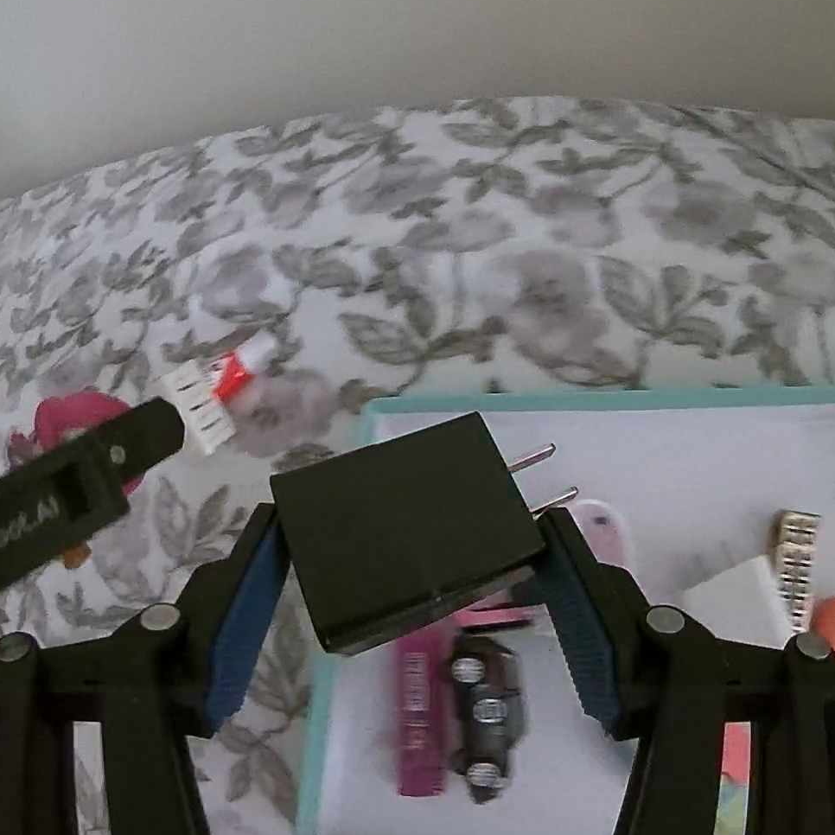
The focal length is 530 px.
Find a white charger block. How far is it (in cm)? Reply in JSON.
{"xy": [740, 606], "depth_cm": 15.8}
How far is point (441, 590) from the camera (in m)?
0.100
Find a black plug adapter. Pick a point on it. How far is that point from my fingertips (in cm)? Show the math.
Where the fingertips would meet: at (411, 522), depth ≈ 12.9 cm
Black plug adapter: at (408, 528), depth ≈ 10.7 cm
Ahead = object depth − fingertip depth = 10.7 − 12.9 = -2.2 cm
Right of the fingertips ≈ -0.1 cm
Down from the fingertips ≈ -0.5 cm
Distance = √(ahead² + right² + down²) = √((-2.2)² + (-0.1)² + (-0.5)²) = 2.3 cm
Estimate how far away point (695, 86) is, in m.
0.356
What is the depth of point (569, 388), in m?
0.261
